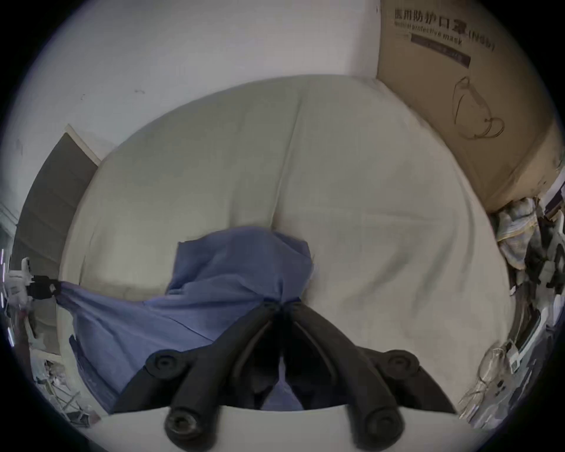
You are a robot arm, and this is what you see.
Is pixel <194, 306> nearer the camera than pixel <399, 327> is? Yes or no?
no
Let me know the depth of pixel <259, 225>. Measure in cm.
Roughly 18.5 cm from the viewpoint.
Say the depth of pixel <195, 109>. Measure in cm.
I'd estimate 39.7 cm.
How far from the camera would you say pixel <405, 201> is? Measure in cm.
Somewhere near 17.3 cm.
